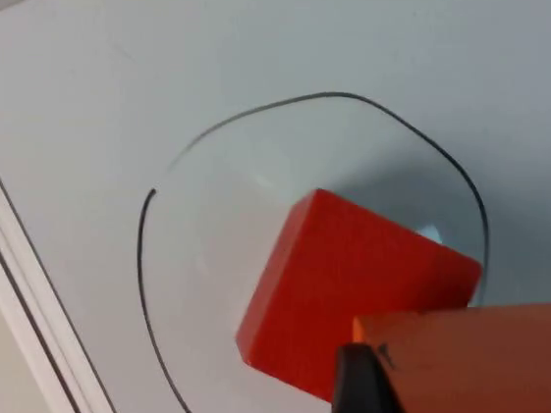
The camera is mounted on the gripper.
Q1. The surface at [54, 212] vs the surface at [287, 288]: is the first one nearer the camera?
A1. No.

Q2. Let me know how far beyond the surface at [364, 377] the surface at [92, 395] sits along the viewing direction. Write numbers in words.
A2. One hundred four millimetres.

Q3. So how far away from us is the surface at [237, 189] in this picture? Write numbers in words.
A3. Two hundred thirteen millimetres.

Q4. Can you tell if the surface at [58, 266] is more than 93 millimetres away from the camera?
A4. Yes.

